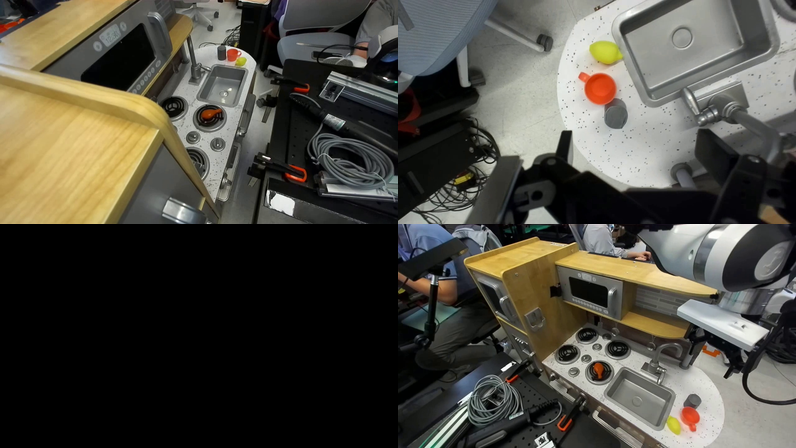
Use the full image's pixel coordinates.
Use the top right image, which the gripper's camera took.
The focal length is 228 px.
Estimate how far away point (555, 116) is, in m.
1.052
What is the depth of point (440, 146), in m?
0.870
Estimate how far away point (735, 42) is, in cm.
45.4
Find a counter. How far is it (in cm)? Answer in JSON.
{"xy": [653, 137], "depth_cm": 46.1}
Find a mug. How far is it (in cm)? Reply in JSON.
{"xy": [600, 89], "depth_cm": 43.1}
